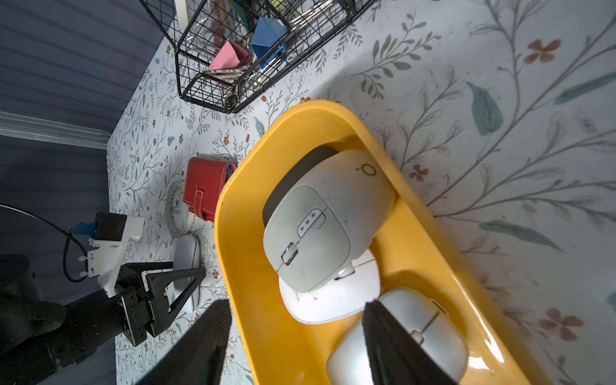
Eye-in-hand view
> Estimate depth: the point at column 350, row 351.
Around 6.1 inches.
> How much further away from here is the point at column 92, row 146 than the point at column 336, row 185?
Around 22.7 inches.
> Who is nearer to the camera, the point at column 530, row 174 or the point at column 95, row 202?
The point at column 530, row 174.
